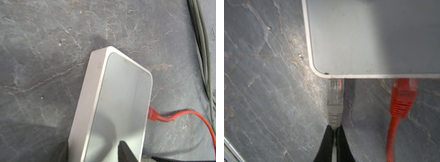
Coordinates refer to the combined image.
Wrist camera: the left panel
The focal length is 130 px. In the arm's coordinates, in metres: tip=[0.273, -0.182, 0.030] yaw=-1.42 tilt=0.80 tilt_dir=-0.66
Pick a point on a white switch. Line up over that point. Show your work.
White switch: pixel (115, 102)
Spot straight below the gripper: (89, 151)
Gap right in the picture ≈ 0.020 m
Gap up in the picture ≈ 0.031 m
Picture right, in the arm's axes = (cos(yaw), sin(yaw)) = (cos(-1.42), sin(-1.42)) = (0.150, -0.989)
Picture up, in the arm's axes = (-sin(yaw), cos(yaw)) = (0.989, 0.150)
Move = gap right * picture right + gap up * picture up = 0.020 * (0.150, -0.989) + 0.031 * (0.989, 0.150) = (0.034, -0.015) m
New position = tip + move = (0.273, -0.182) + (0.034, -0.015) = (0.307, -0.197) m
Distance to move = sqrt(0.034^2 + (-0.015)^2) = 0.037 m
Lined up before the move (within 0.02 m)? 0.037 >= 0.02, so no
